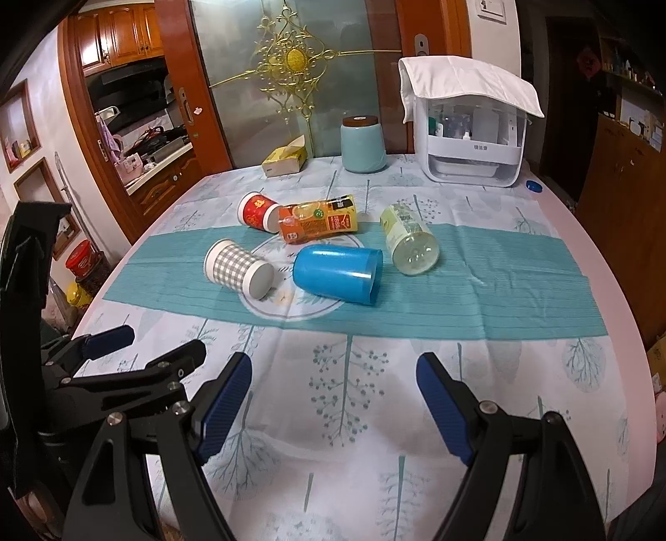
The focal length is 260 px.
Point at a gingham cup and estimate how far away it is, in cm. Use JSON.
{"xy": [229, 265], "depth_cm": 32.1}
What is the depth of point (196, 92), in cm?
56.8
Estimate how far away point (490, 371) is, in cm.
23.1
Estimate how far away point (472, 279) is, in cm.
32.1
